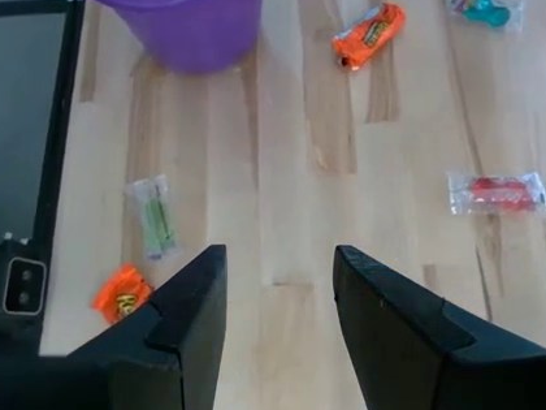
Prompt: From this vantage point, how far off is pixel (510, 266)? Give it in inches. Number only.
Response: 13.5

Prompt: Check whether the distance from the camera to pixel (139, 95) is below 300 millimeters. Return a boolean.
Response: false

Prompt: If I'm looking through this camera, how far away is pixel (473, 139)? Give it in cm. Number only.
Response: 37.5

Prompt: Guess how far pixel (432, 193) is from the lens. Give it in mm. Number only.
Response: 363

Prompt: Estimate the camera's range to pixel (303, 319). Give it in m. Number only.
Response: 0.339

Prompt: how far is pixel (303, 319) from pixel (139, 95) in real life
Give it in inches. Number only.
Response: 10.3

